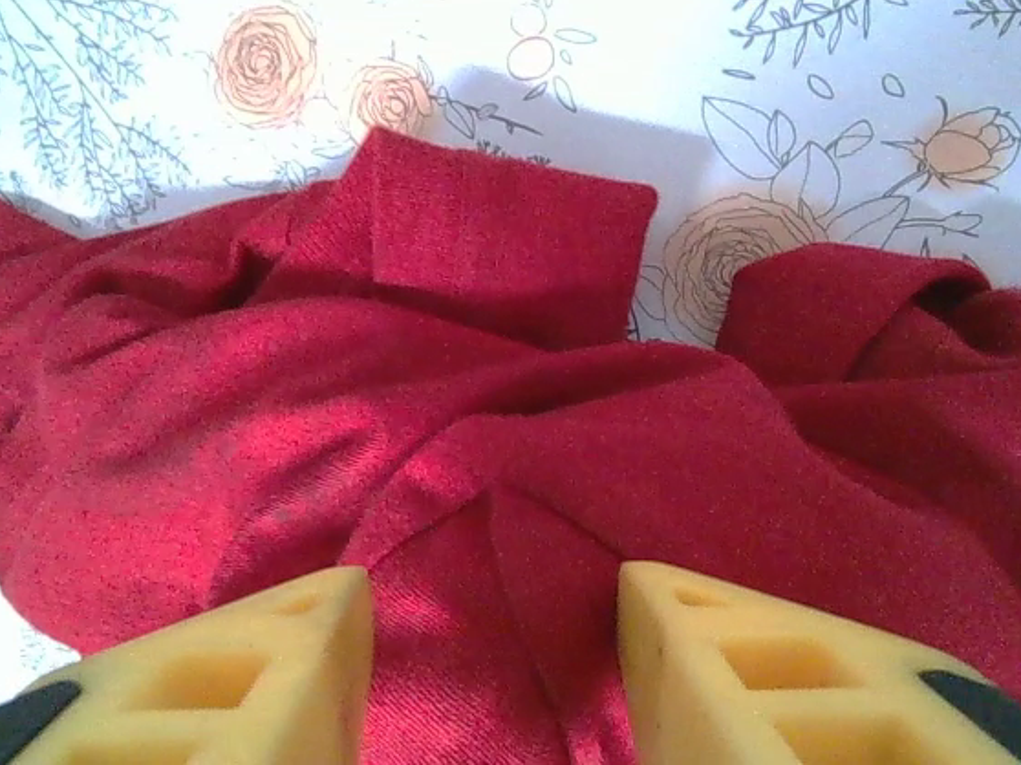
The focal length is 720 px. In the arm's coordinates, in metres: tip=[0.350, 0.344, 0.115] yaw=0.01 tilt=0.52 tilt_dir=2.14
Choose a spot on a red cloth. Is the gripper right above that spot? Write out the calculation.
Red cloth: pixel (374, 370)
Spot straight below the gripper: (518, 566)
Gap right in the image: about -0.038 m
Gap up in the image: about 0.026 m
Image right, in the arm's axes = (cos(yaw), sin(yaw)) = (cos(0.01), sin(0.01)) = (1.000, 0.010)
Image up, in the arm's axes = (-sin(yaw), cos(yaw)) = (-0.010, 1.000)
Move = gap right * image right + gap up * image up = -0.038 * (1.000, 0.010) + 0.026 * (-0.010, 1.000) = (-0.038, 0.026) m
Target = tip + move = (0.350, 0.344) + (-0.038, 0.026) = (0.312, 0.370) m
Length of the move = sqrt((-0.038)^2 + 0.026^2) = 0.046 m
Lined up (within 0.02 m)? 0.046 >= 0.02, so no
